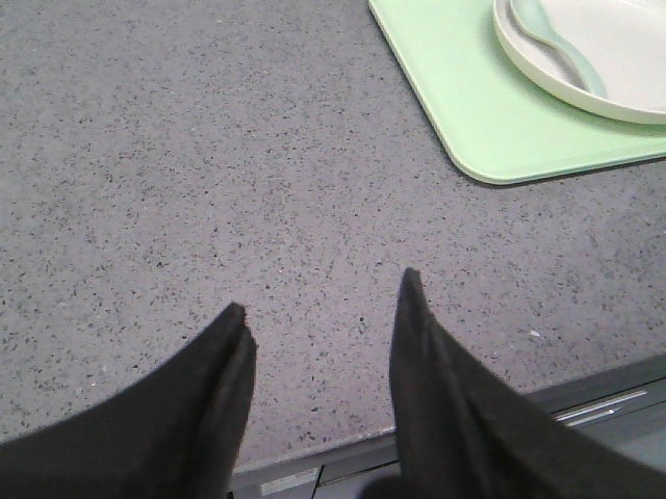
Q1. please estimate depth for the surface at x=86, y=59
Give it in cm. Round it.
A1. about 42 cm

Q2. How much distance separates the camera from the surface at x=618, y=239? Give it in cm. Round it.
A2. about 35 cm

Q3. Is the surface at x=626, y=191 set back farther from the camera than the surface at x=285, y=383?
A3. yes

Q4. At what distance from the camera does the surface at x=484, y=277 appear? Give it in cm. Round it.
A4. about 32 cm

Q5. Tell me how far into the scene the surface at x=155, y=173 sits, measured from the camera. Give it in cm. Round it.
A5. about 35 cm

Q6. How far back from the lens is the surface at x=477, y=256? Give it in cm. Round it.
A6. about 33 cm

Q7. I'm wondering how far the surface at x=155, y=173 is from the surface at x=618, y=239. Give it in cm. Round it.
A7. about 32 cm

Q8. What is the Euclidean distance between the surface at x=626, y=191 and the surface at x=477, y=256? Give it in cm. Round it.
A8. about 14 cm

